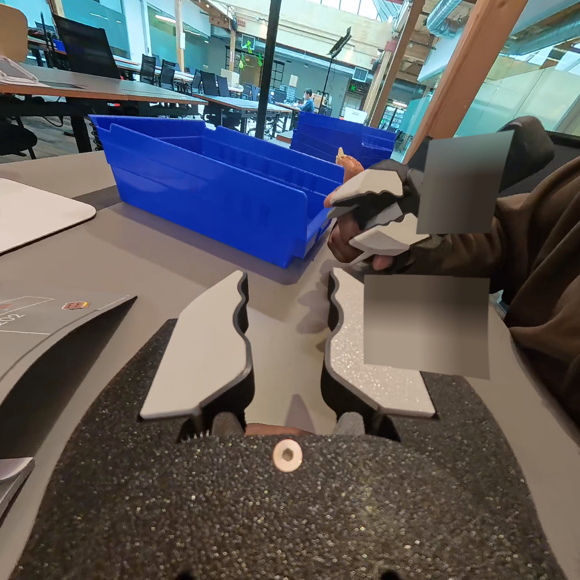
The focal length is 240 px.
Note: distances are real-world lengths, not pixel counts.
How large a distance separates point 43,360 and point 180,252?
0.162 m

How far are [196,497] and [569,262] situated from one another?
41.9 centimetres

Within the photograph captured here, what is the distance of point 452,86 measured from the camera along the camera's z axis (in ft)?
4.265

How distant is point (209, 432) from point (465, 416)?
6.7cm

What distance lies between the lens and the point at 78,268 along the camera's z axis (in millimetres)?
233

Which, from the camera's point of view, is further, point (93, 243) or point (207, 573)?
point (93, 243)

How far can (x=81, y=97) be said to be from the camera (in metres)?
1.507

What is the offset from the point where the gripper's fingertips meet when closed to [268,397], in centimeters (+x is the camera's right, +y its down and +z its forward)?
(-1.5, 8.8, 3.4)

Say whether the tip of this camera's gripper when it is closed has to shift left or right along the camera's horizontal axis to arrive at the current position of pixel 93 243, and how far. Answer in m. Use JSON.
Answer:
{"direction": "left", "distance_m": 0.215}

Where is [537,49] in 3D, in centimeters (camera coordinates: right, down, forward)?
(339.7, -329.3, 333.9)

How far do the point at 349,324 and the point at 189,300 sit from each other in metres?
0.187

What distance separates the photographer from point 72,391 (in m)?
0.152

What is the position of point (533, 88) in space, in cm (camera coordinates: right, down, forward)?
(283.3, -234.4, 283.7)

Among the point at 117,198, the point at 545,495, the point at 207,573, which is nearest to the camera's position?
the point at 207,573

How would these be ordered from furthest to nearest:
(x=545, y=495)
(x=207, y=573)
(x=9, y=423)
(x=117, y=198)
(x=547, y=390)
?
1. (x=117, y=198)
2. (x=547, y=390)
3. (x=545, y=495)
4. (x=9, y=423)
5. (x=207, y=573)

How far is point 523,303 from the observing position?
32.4 cm

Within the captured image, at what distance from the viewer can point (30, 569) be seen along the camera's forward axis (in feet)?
0.130

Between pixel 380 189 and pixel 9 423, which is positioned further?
pixel 380 189

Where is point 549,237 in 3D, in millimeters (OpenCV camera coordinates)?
(324, -66, 304)

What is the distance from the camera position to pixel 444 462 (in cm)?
5.2

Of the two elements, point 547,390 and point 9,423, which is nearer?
point 9,423

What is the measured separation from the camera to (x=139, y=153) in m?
0.288

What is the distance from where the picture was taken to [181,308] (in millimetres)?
225

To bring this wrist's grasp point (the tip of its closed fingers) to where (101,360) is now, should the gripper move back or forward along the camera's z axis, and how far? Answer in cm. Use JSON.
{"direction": "forward", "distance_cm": 2.7}

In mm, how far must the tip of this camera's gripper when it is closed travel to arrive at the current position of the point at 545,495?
235

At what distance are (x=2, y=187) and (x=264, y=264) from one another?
1.115 feet

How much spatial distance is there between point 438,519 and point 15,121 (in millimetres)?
3050
